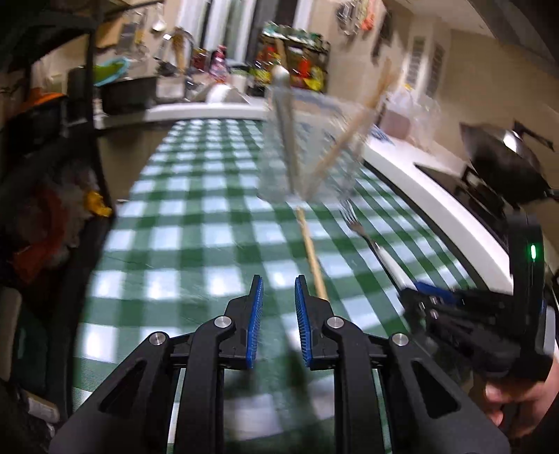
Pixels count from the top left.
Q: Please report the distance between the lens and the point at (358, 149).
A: 27.5 cm
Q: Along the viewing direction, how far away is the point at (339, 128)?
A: 24.7 cm
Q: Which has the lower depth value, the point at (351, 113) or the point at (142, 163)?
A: The point at (351, 113)
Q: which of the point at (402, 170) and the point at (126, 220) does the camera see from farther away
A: The point at (402, 170)
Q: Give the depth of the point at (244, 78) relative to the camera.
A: 93.8 cm
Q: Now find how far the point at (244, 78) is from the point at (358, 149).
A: 100.1 cm
